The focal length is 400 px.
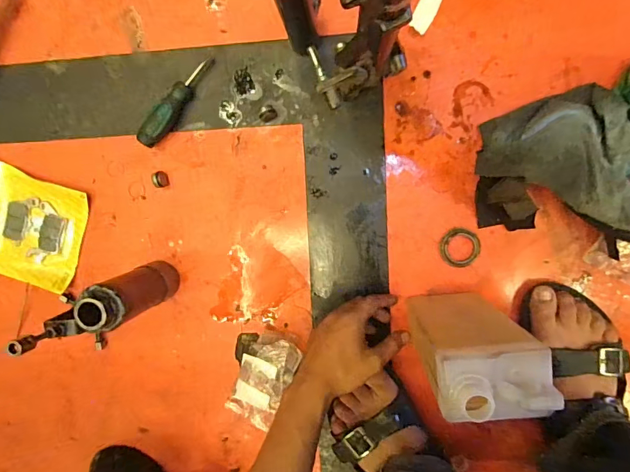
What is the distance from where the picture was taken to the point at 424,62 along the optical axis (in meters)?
0.481

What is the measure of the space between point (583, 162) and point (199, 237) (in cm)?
46.6

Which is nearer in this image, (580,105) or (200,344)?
(580,105)

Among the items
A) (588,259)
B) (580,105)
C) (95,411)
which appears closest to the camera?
(580,105)

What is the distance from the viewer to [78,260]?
21.66 inches

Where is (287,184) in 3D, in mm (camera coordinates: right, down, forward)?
(-35, -67, 514)

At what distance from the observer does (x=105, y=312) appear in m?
0.404

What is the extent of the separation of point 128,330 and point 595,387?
1.954 feet

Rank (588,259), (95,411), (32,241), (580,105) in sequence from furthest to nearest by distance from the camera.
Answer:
(95,411) → (32,241) → (588,259) → (580,105)

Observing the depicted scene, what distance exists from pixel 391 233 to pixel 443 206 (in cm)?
7.3

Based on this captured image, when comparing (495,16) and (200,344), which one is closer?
(495,16)

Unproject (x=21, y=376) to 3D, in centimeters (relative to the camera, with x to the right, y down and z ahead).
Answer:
(-44.9, 21.6, 61.9)

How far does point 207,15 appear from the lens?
0.499m

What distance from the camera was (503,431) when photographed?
0.583m

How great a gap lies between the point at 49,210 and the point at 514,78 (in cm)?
61.7

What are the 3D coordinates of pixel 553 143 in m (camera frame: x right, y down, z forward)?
(0.263, -0.102, 0.437)

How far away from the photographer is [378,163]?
50.2 centimetres

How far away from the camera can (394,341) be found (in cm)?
46.0

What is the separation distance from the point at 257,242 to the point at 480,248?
286 mm

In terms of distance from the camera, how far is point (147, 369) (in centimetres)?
58.0

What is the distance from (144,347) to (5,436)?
30.5cm

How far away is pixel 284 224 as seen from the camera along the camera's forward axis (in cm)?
52.0

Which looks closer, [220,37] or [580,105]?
[580,105]
